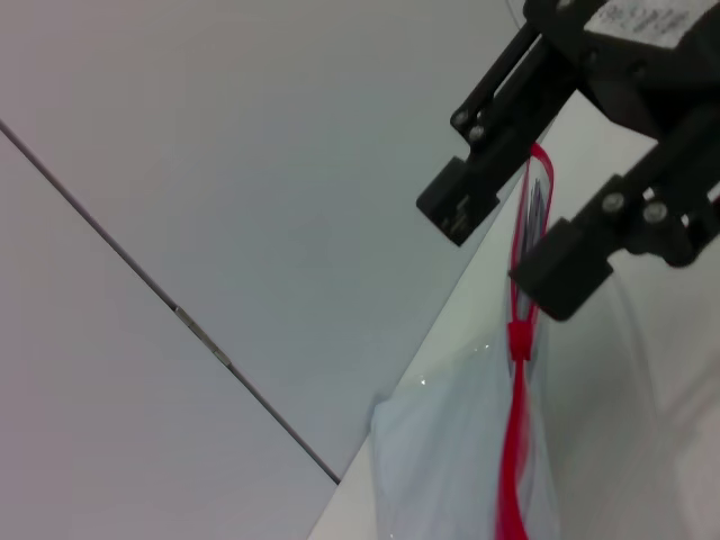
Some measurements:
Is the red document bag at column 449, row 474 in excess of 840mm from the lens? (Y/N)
N

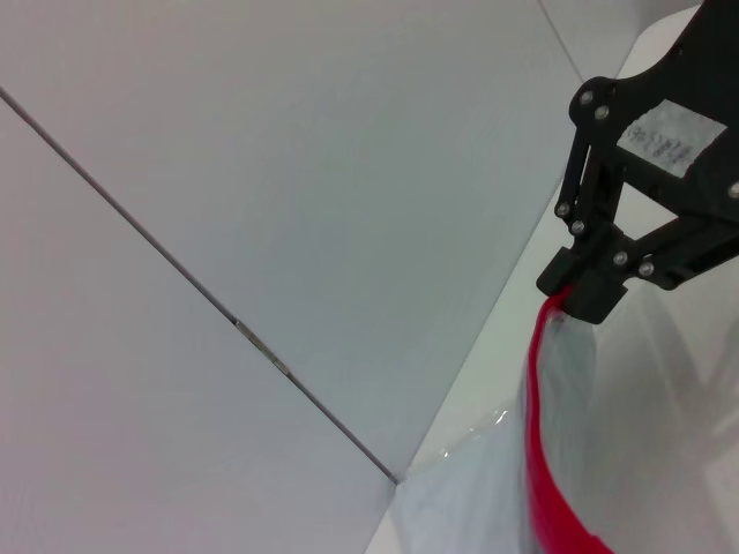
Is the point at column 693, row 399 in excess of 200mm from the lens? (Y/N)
Y

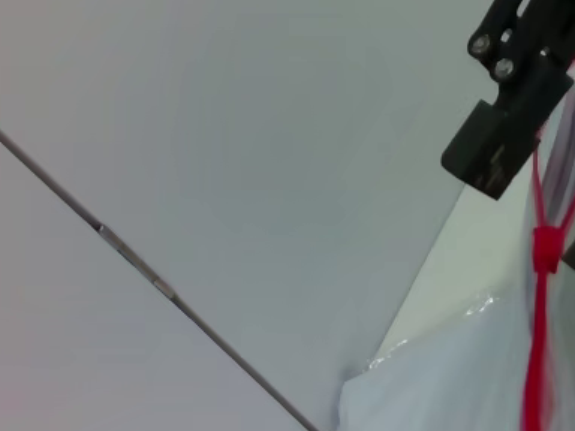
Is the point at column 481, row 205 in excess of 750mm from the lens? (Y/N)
N

